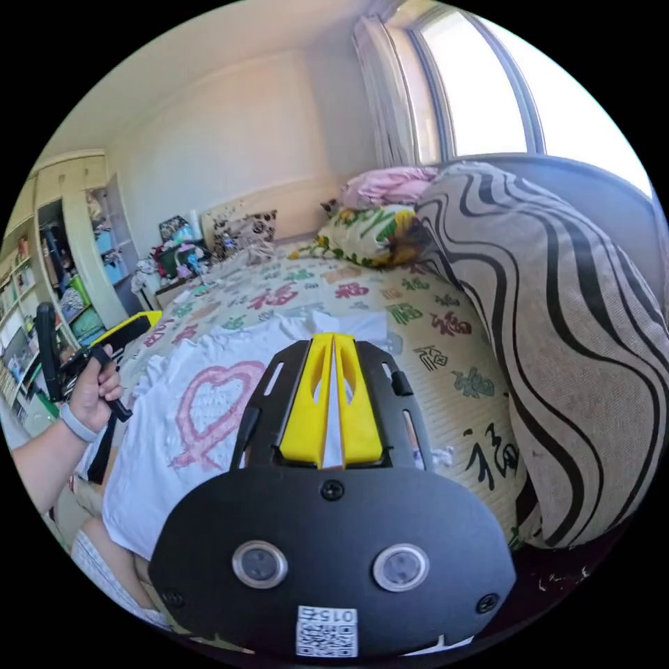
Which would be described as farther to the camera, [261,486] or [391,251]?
[391,251]

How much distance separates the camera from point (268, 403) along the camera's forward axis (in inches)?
2.94

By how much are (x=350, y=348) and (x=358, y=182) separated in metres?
1.152

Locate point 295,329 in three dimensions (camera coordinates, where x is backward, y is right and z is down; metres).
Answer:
(-0.527, -0.105, -0.028)

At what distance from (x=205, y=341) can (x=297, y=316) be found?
0.313m

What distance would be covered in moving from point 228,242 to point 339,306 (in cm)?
143.2

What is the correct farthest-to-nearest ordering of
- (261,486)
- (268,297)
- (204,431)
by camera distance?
(268,297) > (204,431) > (261,486)

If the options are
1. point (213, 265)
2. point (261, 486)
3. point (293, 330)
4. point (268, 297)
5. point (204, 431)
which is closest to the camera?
point (261, 486)

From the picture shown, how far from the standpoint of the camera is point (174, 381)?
43.2 centimetres

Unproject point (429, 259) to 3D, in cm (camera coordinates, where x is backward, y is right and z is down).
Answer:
(-73.2, 40.6, -33.6)

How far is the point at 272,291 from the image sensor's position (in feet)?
2.552

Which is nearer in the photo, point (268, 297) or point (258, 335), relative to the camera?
point (258, 335)

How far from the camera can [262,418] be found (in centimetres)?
6.9

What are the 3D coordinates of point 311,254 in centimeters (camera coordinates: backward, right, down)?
(-112.6, -13.6, -51.4)

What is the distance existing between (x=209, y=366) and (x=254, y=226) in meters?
1.511

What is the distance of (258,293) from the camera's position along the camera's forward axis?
79.2 cm

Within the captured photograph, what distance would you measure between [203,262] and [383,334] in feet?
6.046

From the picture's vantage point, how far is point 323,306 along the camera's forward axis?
612 mm

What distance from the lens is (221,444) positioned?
11.17 inches

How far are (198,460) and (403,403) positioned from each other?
0.379 m

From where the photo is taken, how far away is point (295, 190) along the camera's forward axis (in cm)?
151.1

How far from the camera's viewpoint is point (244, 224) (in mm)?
1459

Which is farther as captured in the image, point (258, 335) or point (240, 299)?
point (240, 299)
